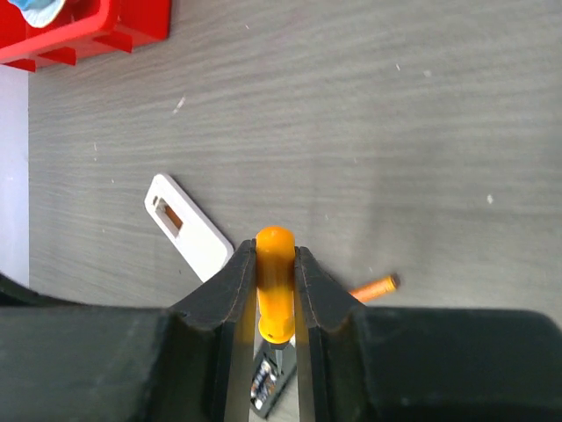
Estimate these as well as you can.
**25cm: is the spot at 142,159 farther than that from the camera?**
Yes.

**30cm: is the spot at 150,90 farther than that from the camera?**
Yes.

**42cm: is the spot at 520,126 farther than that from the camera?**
No.

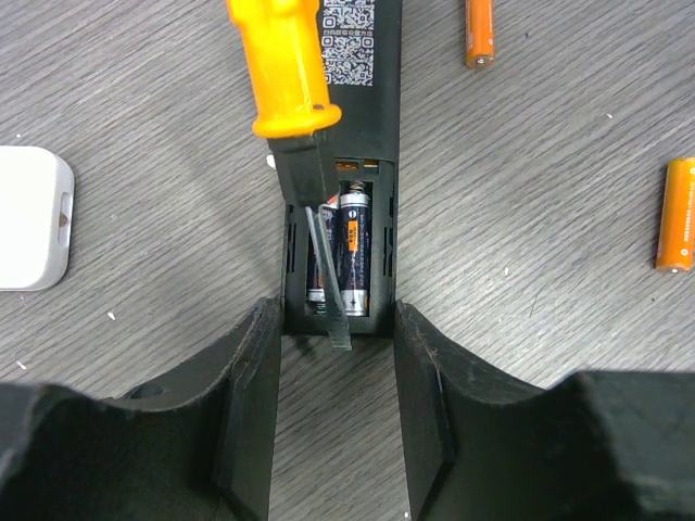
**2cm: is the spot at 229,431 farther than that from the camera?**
Yes.

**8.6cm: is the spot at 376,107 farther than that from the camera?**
Yes.

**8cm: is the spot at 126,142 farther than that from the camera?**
Yes.

